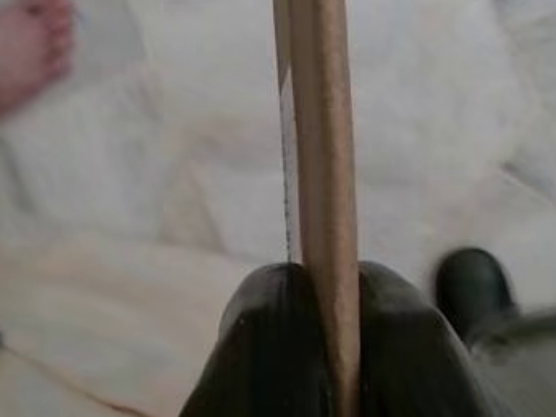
- How far does the thin brown cardboard strip @ (312, 62) lie from the point of view of this shot (metres)? No need to be exact.
- I'd estimate 0.07m.
- Any idea how far the surface at (215, 254) is from the thin brown cardboard strip @ (312, 62) (metres)? No need to be exact.
- About 0.60m, straight-line.
- Where along the depth axis is the surface at (215, 254), counting from the camera (metres)? No need to be exact.
- 0.67m from the camera.
- distance camera the surface at (248, 146)
Answer in metres. No need to be exact.
- Approximately 0.66m.
- Measured from the camera, is the surface at (341, 338) farther than the surface at (466, 206)? (yes/no)
- no
- Identify the one closer to the camera: the surface at (23, 172) or the surface at (343, 68).
- The closer one is the surface at (343, 68).
